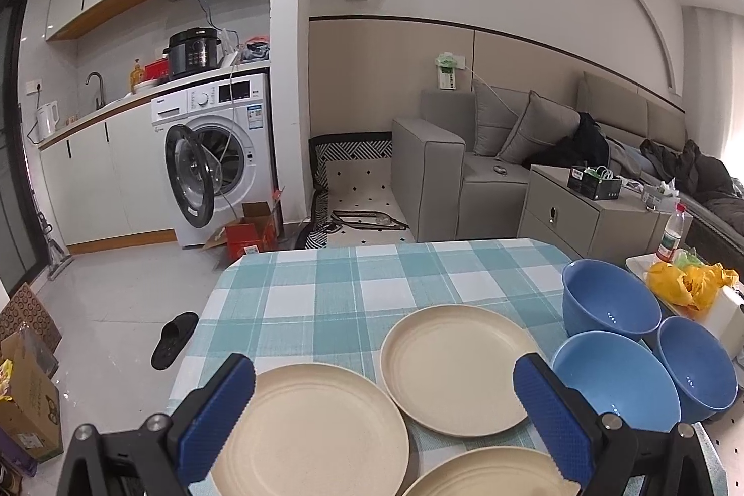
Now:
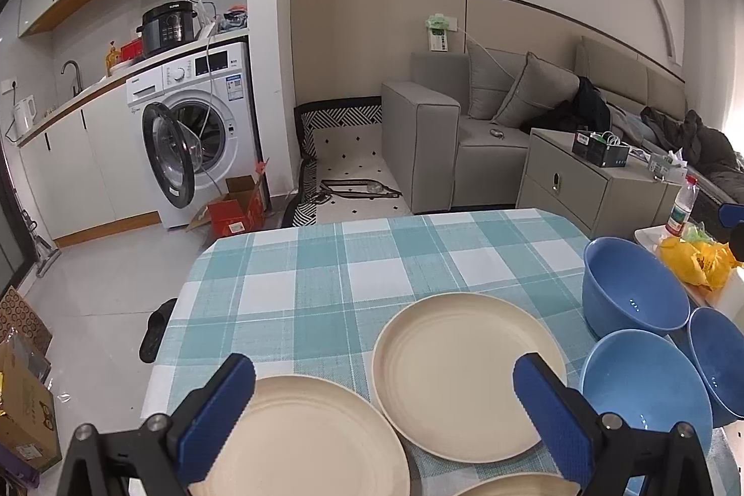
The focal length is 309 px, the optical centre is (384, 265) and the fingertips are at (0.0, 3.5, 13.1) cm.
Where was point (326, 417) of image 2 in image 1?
[339, 399]
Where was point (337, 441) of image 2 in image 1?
[348, 419]
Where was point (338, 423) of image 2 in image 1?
[350, 404]
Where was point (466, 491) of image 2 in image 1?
[454, 459]
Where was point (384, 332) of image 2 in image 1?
[390, 335]
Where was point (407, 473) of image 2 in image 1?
[407, 446]
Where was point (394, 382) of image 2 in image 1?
[398, 374]
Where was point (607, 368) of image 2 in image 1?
[575, 362]
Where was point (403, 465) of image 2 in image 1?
[404, 439]
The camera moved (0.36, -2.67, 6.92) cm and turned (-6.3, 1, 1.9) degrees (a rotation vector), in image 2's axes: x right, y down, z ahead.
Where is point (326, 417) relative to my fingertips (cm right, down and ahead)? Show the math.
Match in image 1: (339, 399)
Lens distortion: too large to triangulate
Depth ~ 25.2 cm
Right of the camera ~ -5.3 cm
Down from the camera ~ 13.8 cm
Offset = (right, down, depth) - fingertips = (-5.3, 13.8, 25.2) - (0.0, 3.5, 13.1) = (-5.3, 10.3, 12.1) cm
Between the fingers? no
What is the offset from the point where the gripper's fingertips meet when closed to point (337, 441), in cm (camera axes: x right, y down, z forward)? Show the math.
Match in image 1: (348, 419)
Lens distortion: too large to triangulate
Depth ~ 23.6 cm
Right of the camera ~ -4.2 cm
Down from the camera ~ 15.4 cm
Offset = (right, down, depth) - fingertips = (-4.2, 15.4, 23.6) - (0.0, 3.5, 13.1) = (-4.2, 11.9, 10.5) cm
Between the fingers? no
